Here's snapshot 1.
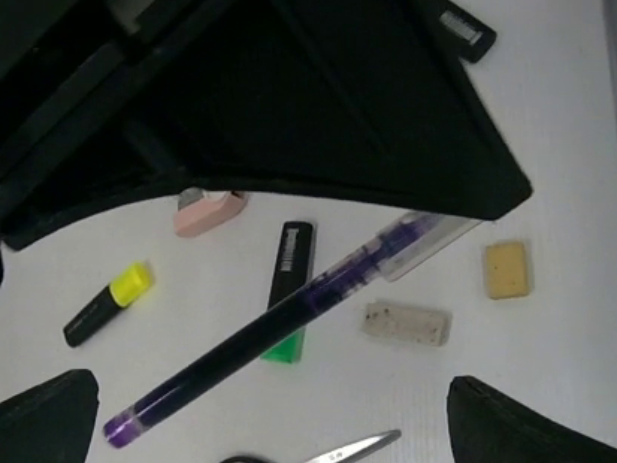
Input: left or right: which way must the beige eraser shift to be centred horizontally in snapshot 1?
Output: left
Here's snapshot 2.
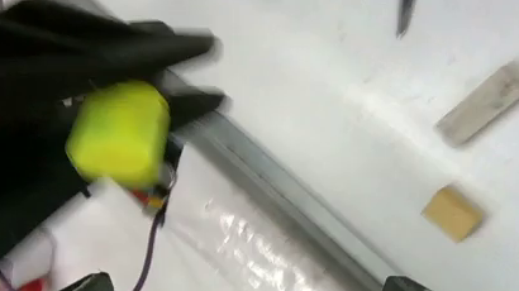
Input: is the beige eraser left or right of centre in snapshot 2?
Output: right
